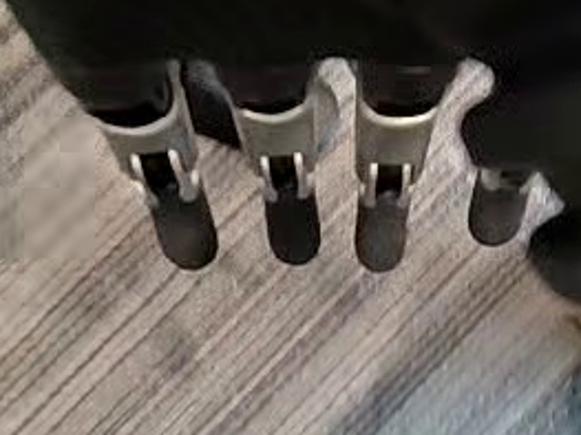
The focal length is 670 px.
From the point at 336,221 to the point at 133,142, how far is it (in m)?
0.343

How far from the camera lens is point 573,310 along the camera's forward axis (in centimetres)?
47.1

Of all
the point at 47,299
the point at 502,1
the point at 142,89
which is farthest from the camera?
the point at 47,299

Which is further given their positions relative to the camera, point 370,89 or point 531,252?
point 370,89

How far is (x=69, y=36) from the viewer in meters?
0.093

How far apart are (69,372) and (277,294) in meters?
0.149

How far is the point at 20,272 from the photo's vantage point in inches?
17.83

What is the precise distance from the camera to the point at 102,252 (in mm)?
459

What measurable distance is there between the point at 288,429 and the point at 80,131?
0.806ft

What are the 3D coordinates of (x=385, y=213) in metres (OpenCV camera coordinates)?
(0.025, -0.001, 0.178)

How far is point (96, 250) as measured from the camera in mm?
459

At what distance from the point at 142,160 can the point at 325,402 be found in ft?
1.132

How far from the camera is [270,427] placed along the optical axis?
44.8 cm

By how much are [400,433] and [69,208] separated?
274mm

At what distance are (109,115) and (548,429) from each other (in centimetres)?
43.0

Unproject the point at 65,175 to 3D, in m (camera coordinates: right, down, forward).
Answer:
(-0.150, -0.026, 0.464)

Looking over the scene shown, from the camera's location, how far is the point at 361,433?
0.450 m

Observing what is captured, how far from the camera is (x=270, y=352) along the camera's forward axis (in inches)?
18.01

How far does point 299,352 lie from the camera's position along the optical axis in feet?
1.504

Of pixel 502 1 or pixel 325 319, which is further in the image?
pixel 325 319

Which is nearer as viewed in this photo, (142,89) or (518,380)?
(142,89)

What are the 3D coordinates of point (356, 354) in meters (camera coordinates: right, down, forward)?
(0.047, 0.097, 0.460)

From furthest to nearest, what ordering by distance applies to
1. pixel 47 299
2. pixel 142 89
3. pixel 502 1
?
pixel 47 299 → pixel 142 89 → pixel 502 1
